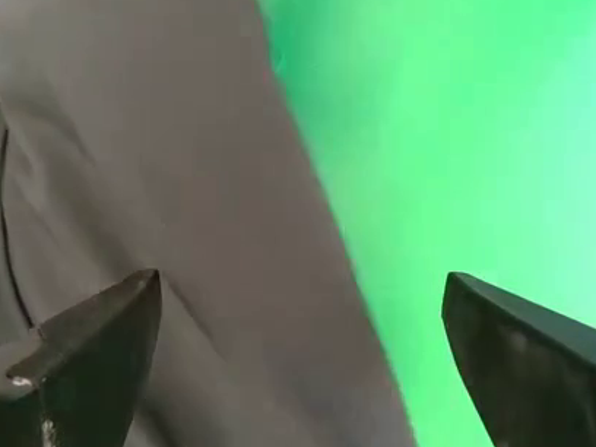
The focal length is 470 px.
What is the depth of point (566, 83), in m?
0.196
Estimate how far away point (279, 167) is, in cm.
14.3
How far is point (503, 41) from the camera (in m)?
0.200
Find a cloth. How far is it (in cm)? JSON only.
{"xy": [59, 124], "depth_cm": 15.6}
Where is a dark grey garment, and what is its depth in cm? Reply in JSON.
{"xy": [159, 178], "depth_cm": 14.8}
